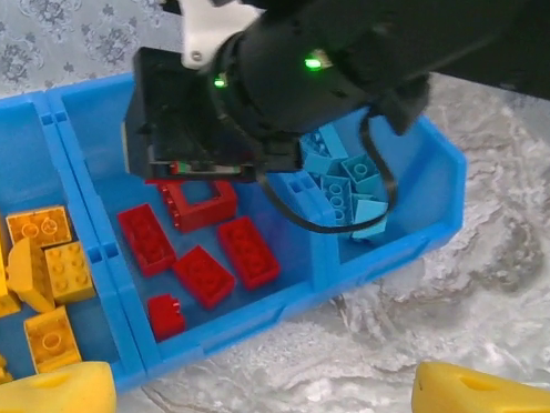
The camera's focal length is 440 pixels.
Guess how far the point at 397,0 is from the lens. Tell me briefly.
That's 116 millimeters.
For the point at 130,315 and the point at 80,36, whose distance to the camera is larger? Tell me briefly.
The point at 80,36 is the farther one.
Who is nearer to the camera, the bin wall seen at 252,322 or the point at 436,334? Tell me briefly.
The bin wall seen at 252,322 is nearer.
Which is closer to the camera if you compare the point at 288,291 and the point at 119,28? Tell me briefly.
The point at 288,291 is nearer the lens.
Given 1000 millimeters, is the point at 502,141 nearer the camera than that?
Yes
